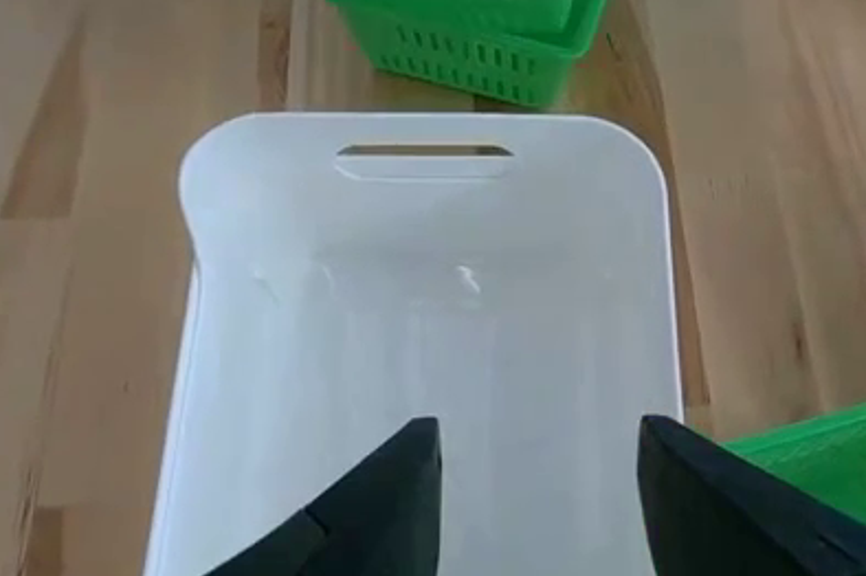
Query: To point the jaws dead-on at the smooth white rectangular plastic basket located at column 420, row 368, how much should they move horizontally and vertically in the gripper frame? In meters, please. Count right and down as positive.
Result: [-0.033, 0.060]
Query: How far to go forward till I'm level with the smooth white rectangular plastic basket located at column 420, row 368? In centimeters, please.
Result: 16.5
